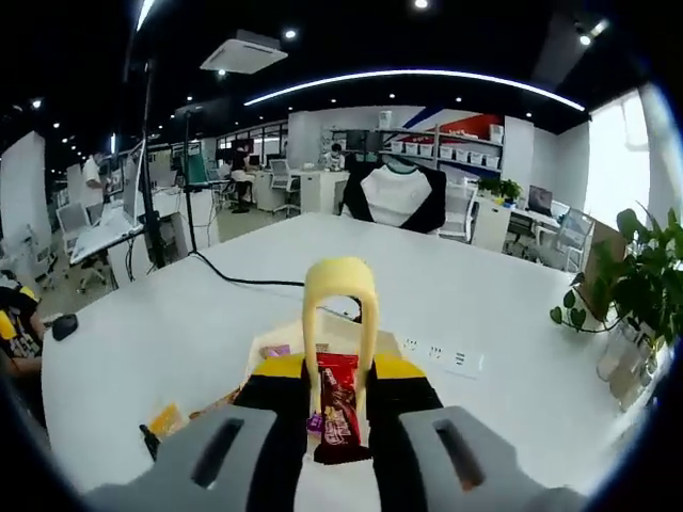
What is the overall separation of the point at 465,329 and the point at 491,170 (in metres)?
4.417

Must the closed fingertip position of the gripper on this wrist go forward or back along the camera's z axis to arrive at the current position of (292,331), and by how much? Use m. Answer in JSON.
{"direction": "forward", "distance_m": 0.178}

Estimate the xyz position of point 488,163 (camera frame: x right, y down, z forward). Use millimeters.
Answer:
(2885, -1749, 3362)

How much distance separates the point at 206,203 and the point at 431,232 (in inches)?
69.78

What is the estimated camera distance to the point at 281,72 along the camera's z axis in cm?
304.4

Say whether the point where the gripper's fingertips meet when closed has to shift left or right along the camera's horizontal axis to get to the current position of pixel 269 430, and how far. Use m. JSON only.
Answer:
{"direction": "left", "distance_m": 0.031}

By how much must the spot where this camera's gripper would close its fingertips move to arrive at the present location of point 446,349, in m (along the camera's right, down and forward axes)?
(0.159, 0.095, 0.175)

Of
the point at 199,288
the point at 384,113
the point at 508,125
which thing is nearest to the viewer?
the point at 199,288

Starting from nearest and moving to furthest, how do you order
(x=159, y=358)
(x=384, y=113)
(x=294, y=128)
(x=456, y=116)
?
(x=159, y=358), (x=456, y=116), (x=384, y=113), (x=294, y=128)

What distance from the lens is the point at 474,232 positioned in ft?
7.118

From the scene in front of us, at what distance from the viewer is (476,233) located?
85.17 inches

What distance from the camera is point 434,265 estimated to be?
0.583 m

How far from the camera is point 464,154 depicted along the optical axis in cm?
359.6

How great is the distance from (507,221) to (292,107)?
545.8 centimetres

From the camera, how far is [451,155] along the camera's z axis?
375.9 centimetres

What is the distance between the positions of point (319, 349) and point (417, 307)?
214 mm

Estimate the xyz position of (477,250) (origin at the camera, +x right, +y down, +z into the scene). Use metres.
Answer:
(0.505, -0.015, 0.704)

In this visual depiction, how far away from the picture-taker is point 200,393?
20.6 cm

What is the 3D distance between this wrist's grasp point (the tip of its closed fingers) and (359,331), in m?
0.190

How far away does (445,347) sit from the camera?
0.307 m

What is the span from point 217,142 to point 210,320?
5850 mm

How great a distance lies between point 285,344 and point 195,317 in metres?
0.192

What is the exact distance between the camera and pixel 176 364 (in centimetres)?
23.7

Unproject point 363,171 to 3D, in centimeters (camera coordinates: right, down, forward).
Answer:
(11.8, -39.3, 100.5)

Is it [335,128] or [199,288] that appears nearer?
[199,288]

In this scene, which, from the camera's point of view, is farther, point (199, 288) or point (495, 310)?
point (199, 288)

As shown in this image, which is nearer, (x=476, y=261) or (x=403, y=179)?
(x=476, y=261)
